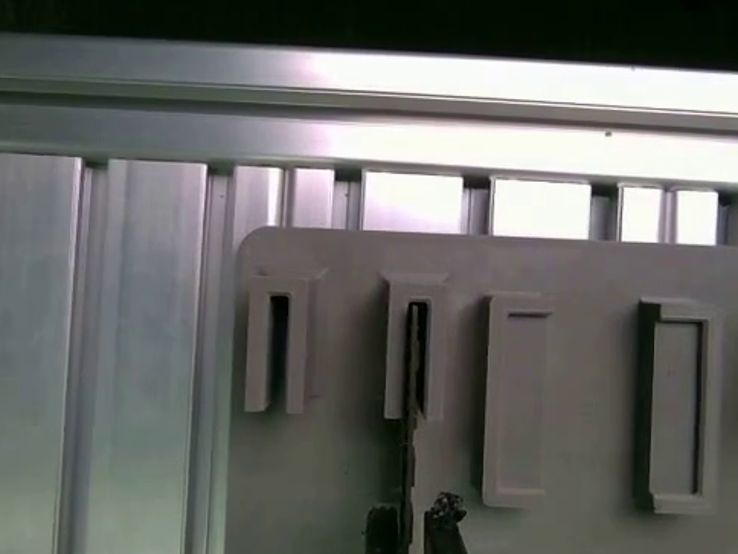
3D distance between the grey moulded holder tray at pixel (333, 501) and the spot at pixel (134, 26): 887 millimetres
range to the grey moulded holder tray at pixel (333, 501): 181 millimetres
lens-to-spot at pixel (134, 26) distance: 876 millimetres
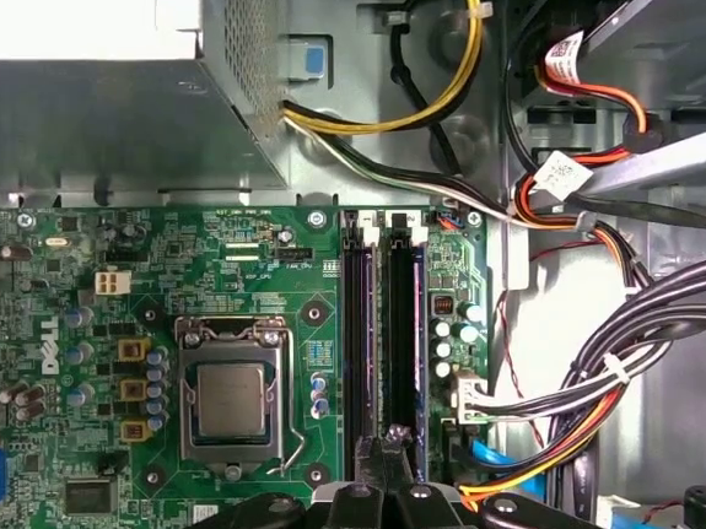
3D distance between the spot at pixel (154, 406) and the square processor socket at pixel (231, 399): 34 millimetres
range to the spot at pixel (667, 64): 181 millimetres
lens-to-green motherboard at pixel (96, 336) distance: 221 millimetres
